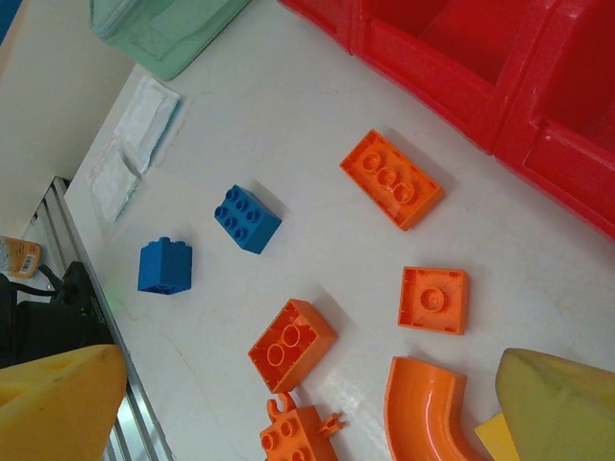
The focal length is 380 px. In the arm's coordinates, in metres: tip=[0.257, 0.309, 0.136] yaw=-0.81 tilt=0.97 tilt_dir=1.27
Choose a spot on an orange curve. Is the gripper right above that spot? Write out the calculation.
Orange curve: at (423, 407)
Spot straight below the gripper: (447, 364)
Error right in the picture: about -0.012 m
Error up in the picture: about -0.019 m
Picture right, in the arm's axes = (cos(yaw), sin(yaw)) = (cos(-0.81), sin(-0.81)) = (0.689, -0.724)
Picture up, in the arm's axes = (-sin(yaw), cos(yaw)) = (0.724, 0.689)
Move = error right * picture right + error up * picture up = -0.012 * (0.689, -0.724) + (-0.019) * (0.724, 0.689) = (-0.022, -0.004) m
Goal = tip + move = (0.257, 0.309) + (-0.022, -0.004) = (0.235, 0.305) m
Length of the move = sqrt((-0.022)^2 + (-0.004)^2) = 0.022 m
Lined up (within 0.02 m)? 0.022 >= 0.02, so no
